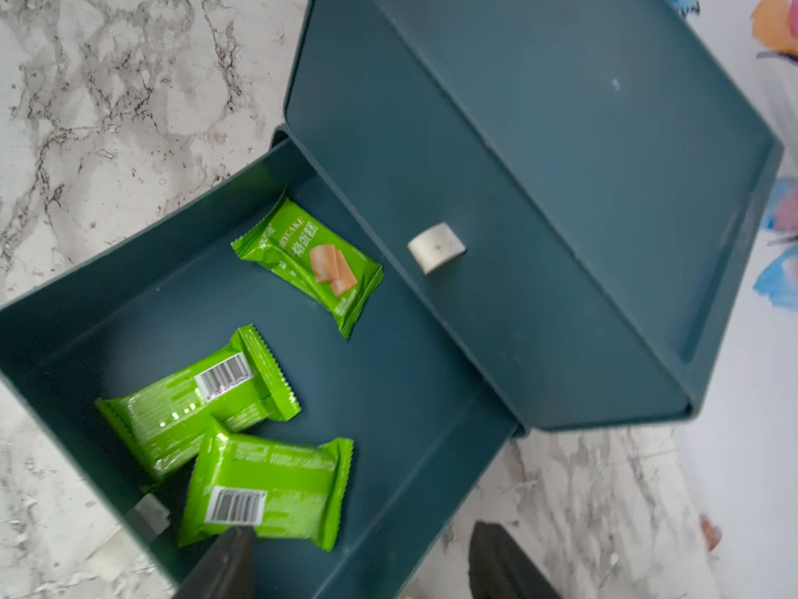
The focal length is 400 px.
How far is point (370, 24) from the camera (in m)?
0.136
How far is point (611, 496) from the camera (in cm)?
40.1
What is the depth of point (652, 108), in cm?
18.4
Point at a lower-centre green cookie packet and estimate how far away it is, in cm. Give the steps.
Position in the image: (266, 485)
Opposite edges: (190, 481), (341, 505)
Size in pixels = √((341 − 190)² + (505 − 481)²) = 153 px
Real size ≈ 7.7 cm
Distance from the camera = focal length × real size ÷ size in pixels = 400 × 7.7 ÷ 153 = 20.1 cm
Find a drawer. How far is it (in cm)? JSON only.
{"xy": [159, 314], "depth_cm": 21.8}
